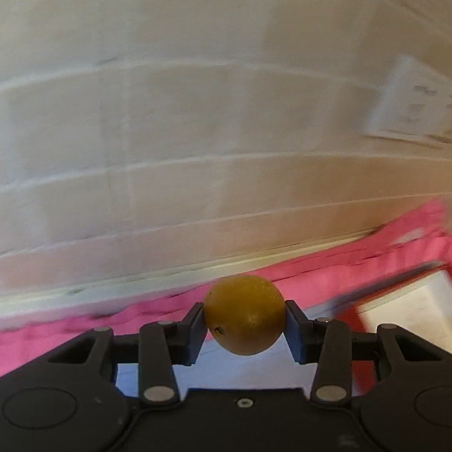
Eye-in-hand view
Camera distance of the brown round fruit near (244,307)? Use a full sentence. From where the picture was taken, the brown round fruit near (244,307) is about 12.7 centimetres away.
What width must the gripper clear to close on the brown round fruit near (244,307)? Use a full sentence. The estimated width of the brown round fruit near (244,307) is 3.7 centimetres.
